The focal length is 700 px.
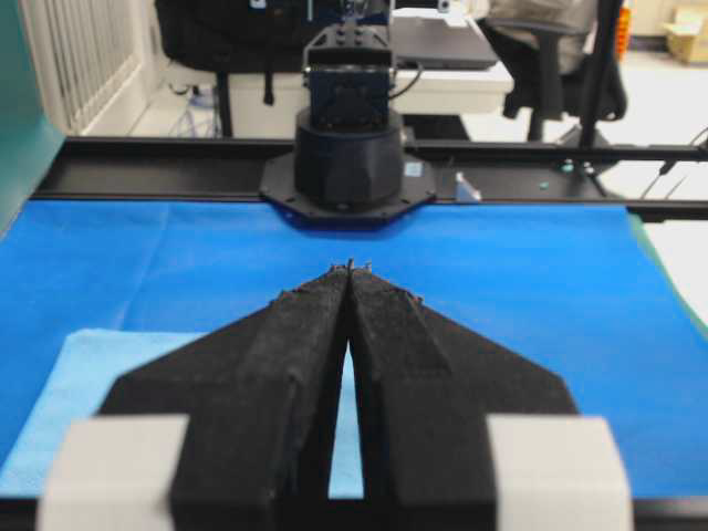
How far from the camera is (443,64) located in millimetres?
1261

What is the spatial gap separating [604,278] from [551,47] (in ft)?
3.761

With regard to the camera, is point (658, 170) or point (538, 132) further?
point (538, 132)

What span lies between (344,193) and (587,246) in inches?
10.58

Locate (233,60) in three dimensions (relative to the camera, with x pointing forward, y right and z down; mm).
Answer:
(1436, -220, -410)

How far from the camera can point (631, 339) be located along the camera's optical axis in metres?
0.109

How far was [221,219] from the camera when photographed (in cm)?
81.0

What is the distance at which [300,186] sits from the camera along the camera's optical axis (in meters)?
0.801

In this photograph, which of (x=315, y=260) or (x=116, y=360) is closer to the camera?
(x=116, y=360)

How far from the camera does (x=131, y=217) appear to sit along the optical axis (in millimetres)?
815

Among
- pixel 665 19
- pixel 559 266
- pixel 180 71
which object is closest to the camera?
pixel 559 266

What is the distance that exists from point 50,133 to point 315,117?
1.105 ft

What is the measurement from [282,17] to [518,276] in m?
0.881

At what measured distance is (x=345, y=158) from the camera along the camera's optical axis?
735 millimetres

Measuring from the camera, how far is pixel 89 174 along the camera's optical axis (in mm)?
896

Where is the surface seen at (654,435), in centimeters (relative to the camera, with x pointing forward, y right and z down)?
(8.7, 3.9, 2.2)

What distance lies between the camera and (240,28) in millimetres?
1399

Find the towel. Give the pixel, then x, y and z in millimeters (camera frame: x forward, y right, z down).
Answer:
(79, 386), at (101, -38, 18)
